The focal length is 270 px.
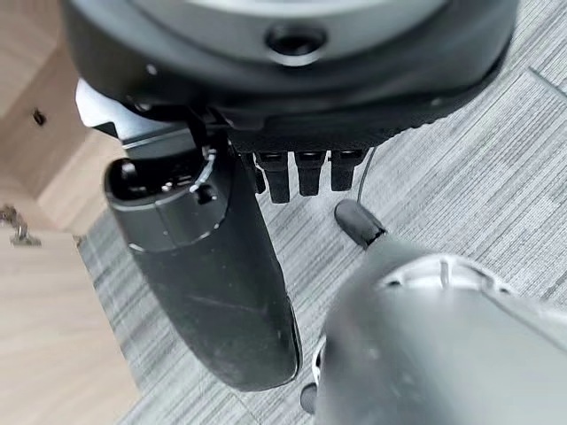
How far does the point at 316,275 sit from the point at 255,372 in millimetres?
494

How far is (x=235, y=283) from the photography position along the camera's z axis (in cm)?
7.5

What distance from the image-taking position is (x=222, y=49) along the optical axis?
0.133 ft

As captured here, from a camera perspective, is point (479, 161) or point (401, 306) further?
point (479, 161)

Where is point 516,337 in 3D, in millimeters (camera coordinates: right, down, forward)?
(92, 46, 105)

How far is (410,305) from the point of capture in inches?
5.06

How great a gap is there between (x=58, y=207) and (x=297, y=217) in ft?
1.81

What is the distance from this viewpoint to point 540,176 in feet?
1.66

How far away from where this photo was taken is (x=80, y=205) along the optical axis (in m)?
0.62

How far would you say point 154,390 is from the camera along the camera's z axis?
64.3 cm

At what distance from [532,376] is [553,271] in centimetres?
59.2

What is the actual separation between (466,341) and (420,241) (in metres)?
0.49

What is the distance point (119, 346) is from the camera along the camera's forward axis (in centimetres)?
60.2

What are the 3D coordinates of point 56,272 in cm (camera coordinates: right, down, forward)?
(-47.2, 10.7, 56.2)

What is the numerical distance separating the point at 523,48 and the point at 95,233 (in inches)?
40.46

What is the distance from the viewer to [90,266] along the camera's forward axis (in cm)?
64.7

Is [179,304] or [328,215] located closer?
[179,304]

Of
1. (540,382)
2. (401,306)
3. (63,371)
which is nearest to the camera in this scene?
(540,382)

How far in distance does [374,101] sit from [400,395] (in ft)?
0.31

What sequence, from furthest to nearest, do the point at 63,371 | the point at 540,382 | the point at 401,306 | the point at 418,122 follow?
the point at 63,371
the point at 401,306
the point at 540,382
the point at 418,122

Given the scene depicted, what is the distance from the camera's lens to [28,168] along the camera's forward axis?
0.64 meters

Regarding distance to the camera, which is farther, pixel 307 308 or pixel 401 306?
pixel 307 308

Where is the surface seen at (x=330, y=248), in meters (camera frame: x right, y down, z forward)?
(0.102, 0.059, 0.578)
